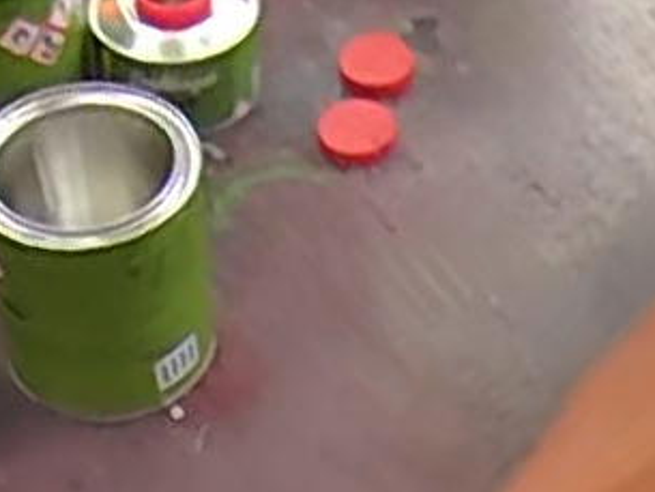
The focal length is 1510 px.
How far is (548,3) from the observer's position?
99.9cm

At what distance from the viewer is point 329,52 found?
0.962m

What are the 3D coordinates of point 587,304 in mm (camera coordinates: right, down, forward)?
(140, 31, 811)

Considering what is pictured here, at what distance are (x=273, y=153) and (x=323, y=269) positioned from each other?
0.359 ft

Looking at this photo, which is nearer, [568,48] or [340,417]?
[340,417]

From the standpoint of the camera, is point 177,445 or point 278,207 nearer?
point 177,445

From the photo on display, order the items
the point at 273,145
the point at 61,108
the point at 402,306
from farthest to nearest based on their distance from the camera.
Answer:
1. the point at 273,145
2. the point at 402,306
3. the point at 61,108

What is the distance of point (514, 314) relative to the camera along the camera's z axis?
81.1cm

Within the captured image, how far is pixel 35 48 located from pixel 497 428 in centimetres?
32.5

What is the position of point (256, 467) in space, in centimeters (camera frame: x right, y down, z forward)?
(-3.5, 11.0, 74.9)

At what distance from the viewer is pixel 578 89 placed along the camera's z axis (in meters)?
0.937

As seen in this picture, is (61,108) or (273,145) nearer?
(61,108)

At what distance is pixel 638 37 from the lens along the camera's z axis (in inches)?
38.36

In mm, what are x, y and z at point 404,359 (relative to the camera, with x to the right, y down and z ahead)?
(40, 60, 789)

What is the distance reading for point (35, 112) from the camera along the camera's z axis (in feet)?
2.383

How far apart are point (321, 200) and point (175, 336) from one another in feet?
0.516

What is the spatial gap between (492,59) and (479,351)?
0.240 metres

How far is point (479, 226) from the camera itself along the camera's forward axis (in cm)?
85.8

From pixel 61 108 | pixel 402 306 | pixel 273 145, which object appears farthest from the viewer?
pixel 273 145

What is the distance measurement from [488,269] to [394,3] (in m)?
0.235

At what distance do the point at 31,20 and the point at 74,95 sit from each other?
10.3 cm

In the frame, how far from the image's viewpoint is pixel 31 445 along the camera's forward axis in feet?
2.479

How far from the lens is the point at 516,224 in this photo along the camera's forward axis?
85.9 centimetres
